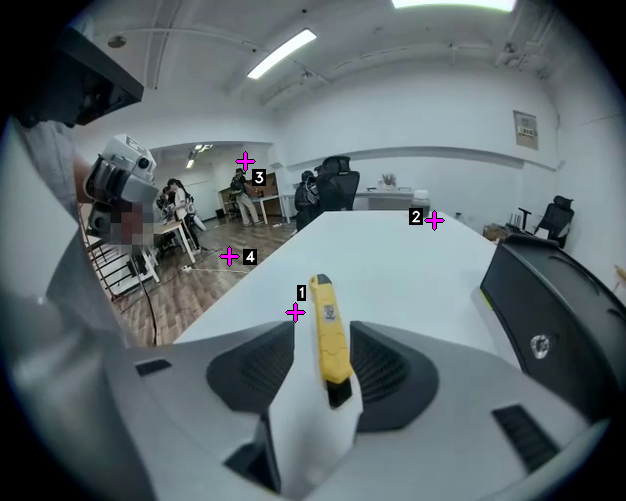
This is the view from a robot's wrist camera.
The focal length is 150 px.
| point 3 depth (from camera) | 444 cm. |
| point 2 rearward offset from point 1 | 28 cm. |
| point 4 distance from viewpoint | 227 cm. |
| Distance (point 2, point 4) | 266 cm. |
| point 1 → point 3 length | 596 cm. |
